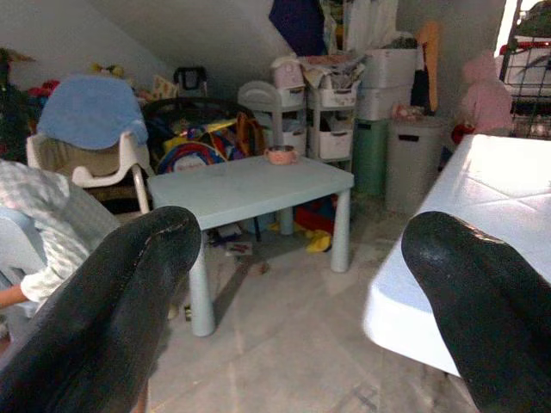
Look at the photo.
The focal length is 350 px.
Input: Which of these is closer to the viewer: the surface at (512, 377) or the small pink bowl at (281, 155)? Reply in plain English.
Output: The surface at (512, 377), I think.
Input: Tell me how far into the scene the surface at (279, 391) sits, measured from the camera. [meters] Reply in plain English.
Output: Looks like 0.952 metres.
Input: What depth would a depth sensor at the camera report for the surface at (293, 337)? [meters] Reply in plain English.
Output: The camera is 1.120 metres from the surface at (293, 337).
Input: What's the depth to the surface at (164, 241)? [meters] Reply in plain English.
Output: Estimated at 0.080 metres.
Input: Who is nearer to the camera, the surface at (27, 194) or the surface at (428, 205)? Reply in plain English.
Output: It's the surface at (428, 205).
